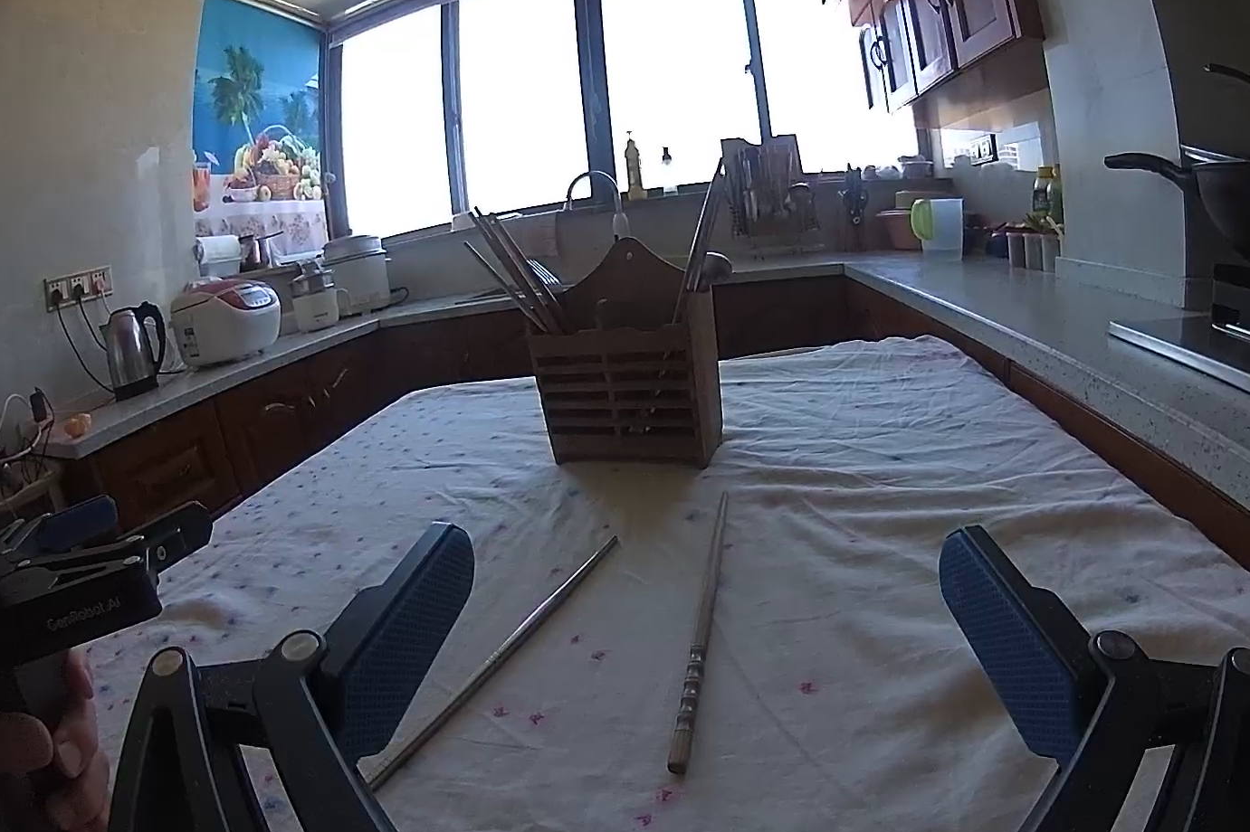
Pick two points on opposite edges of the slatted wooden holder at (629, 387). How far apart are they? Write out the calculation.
True size ≈ 19.0 cm
Opposite edges: (614, 242), (632, 459)
Size in pixels = √((632 - 614)² + (459 - 242)²) = 218 px
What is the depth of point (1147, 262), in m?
0.620
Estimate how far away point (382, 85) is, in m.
2.050
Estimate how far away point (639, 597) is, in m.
0.281
